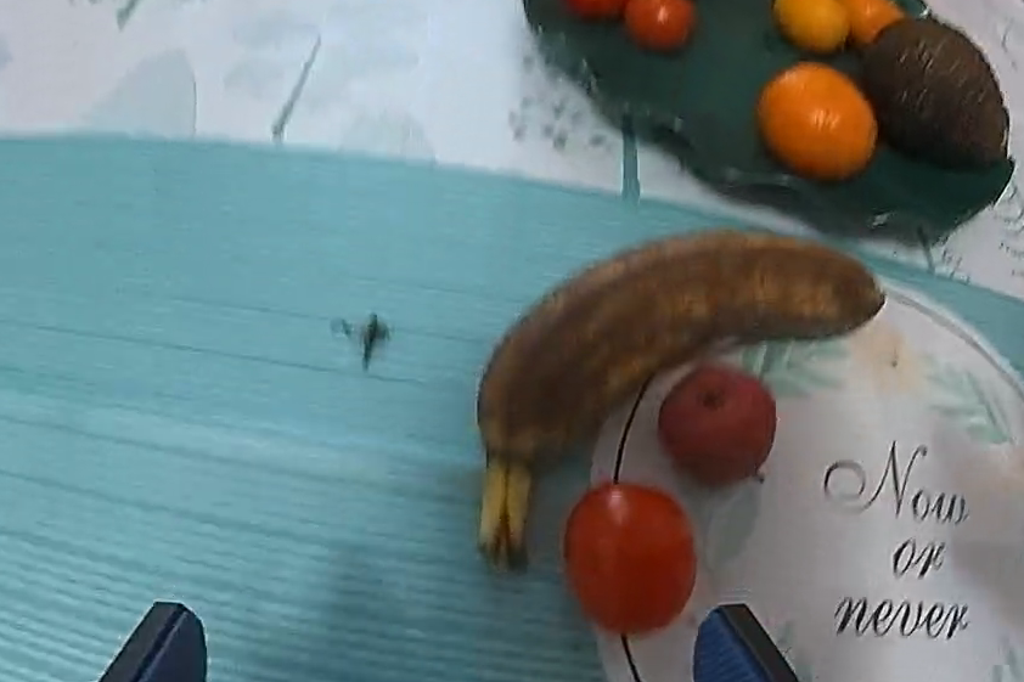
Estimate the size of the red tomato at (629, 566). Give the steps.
True size ≈ 3.6 cm
Endpoints: (629, 484), (629, 633)
Size in the image = 633 - 484 = 149 px
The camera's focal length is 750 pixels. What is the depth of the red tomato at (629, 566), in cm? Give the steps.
Distance = focal length × true size / size in the image = 750 × 3.6 / 149 = 18.1 cm
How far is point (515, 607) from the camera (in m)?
0.18
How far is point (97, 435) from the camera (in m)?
0.20
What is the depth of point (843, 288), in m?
0.20
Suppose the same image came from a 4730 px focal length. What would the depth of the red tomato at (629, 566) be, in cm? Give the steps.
Distance = focal length × true size / size in the image = 4730 × 3.6 / 149 = 114.3 cm
